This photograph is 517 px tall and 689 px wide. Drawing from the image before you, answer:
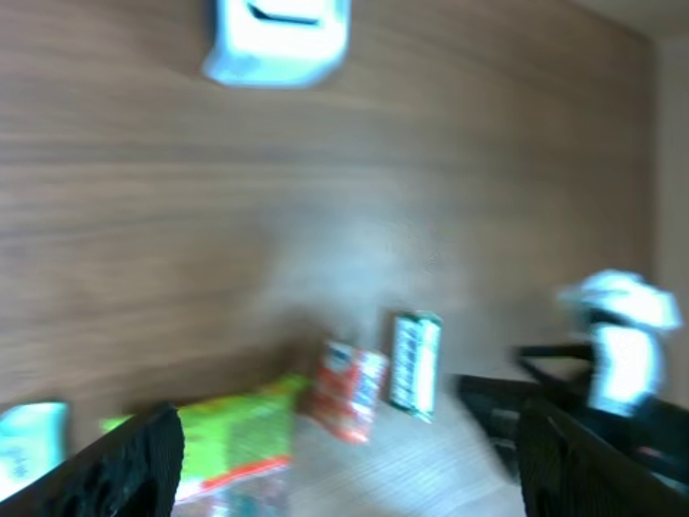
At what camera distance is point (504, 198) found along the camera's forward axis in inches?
21.61

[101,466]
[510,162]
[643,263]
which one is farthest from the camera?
[643,263]

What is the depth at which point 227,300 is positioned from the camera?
35.7 cm

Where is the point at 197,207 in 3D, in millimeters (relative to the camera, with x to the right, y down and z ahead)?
(-107, -37, 341)

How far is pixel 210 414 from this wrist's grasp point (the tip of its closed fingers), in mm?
259

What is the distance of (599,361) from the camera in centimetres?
28.8

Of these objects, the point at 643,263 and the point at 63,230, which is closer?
the point at 63,230

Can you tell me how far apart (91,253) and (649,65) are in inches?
34.50

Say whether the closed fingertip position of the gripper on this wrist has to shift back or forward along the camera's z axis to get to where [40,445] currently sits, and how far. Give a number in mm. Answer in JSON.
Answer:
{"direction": "forward", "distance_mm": 175}

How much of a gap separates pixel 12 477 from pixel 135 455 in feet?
0.828

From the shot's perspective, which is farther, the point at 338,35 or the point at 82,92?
the point at 338,35

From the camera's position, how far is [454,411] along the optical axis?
0.516 metres

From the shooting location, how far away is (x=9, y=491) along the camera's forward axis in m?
0.257

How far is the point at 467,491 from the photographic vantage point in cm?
53.5

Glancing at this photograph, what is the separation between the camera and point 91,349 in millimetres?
304

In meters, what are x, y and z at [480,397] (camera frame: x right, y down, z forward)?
(0.093, 0.095, 0.317)

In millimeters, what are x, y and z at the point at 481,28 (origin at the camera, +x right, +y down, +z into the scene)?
(153, -257, 515)

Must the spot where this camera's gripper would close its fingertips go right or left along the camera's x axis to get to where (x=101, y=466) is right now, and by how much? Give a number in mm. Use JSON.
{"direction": "left", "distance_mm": 36}

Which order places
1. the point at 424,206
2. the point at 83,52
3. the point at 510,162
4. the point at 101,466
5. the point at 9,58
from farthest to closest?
the point at 510,162 > the point at 424,206 > the point at 83,52 > the point at 9,58 > the point at 101,466

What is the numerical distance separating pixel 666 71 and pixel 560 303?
0.488 meters

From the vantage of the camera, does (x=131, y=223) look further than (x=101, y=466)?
Yes

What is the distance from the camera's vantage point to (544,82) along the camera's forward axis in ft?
1.932

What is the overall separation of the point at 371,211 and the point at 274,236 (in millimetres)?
102

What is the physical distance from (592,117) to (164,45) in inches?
23.25

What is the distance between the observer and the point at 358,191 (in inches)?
16.71

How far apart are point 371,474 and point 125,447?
42.0 cm

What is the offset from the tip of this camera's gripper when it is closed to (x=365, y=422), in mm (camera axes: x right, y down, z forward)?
(16, 97, 276)
